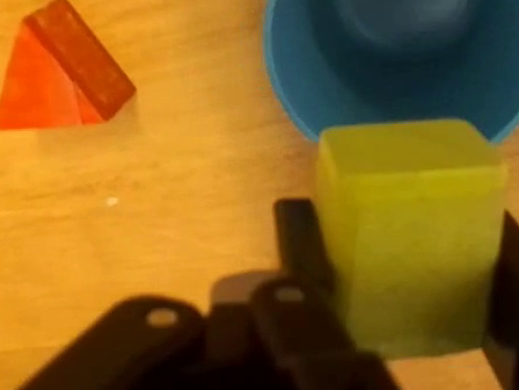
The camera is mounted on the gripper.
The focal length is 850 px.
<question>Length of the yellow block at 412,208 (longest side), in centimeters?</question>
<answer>roughly 4.1 cm</answer>
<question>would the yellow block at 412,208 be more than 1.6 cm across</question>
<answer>yes</answer>
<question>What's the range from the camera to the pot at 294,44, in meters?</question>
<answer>roughly 0.247 m</answer>
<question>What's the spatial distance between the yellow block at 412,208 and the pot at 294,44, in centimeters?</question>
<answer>roughly 12.0 cm</answer>
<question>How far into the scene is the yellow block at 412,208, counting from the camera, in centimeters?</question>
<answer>roughly 13.6 cm</answer>
